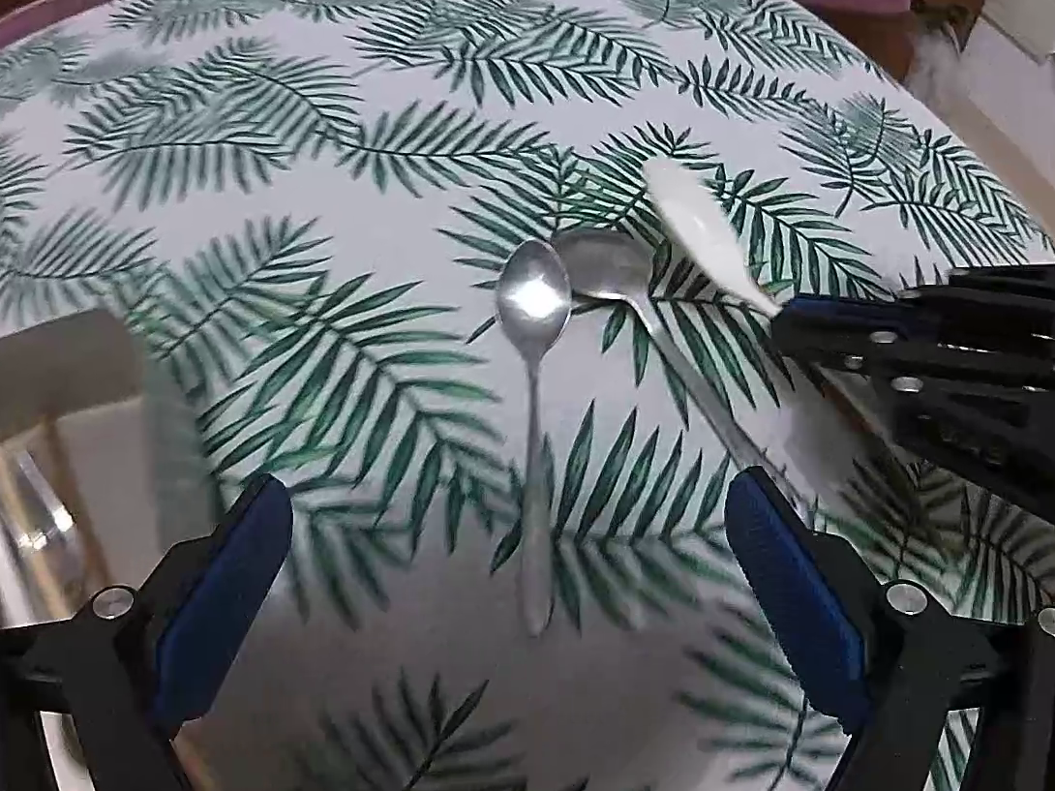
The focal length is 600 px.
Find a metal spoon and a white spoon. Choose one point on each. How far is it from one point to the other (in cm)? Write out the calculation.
Metal spoon: at (535, 289), depth ~ 23.2 cm
White spoon: at (691, 214), depth ~ 22.1 cm
Gap in the image plane ~ 6.7 cm
Depth gap = 23.2 - 22.1 = 1.1 cm
Distance = sqrt(gap in the image plane**2 + depth gap**2) = sqrt(6.7**2 + 1.1**2) = 6.8 cm
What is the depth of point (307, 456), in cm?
19.6
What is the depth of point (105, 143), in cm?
29.9
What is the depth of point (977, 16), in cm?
116.7
